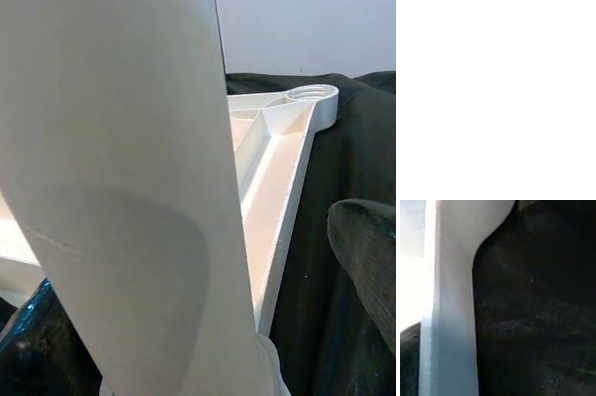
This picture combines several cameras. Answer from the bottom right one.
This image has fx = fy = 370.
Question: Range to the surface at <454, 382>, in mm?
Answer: 85 millimetres.

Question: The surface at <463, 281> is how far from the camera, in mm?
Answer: 110 millimetres.

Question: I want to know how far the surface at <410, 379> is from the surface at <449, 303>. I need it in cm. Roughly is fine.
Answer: 2 centimetres.

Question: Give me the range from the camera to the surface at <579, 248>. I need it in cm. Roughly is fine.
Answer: 13 centimetres.

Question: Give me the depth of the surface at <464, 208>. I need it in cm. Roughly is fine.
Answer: 11 centimetres.

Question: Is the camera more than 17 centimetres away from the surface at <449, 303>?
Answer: No.

